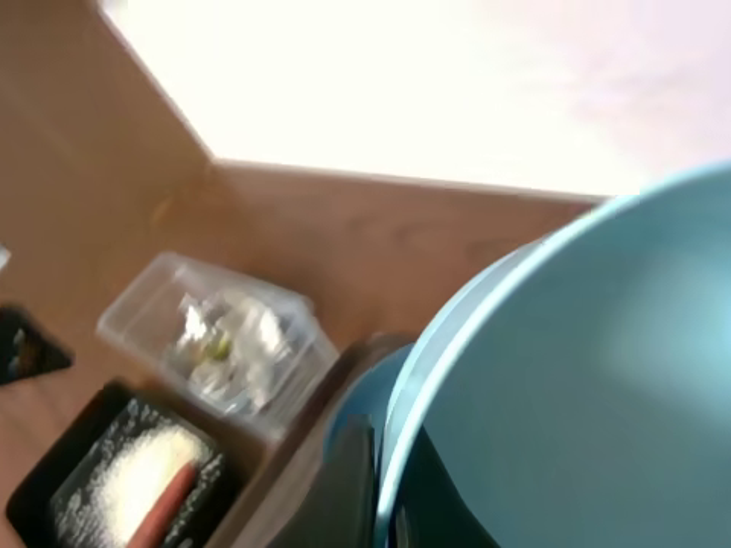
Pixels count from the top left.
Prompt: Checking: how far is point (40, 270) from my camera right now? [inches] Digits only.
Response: 36.2

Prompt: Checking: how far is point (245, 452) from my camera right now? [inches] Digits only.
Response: 20.6

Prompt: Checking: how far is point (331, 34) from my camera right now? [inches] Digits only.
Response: 23.7

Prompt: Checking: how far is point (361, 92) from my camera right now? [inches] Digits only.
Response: 25.6

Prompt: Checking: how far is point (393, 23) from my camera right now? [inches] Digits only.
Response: 21.0

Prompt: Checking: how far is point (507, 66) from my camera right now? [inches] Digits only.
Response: 19.2

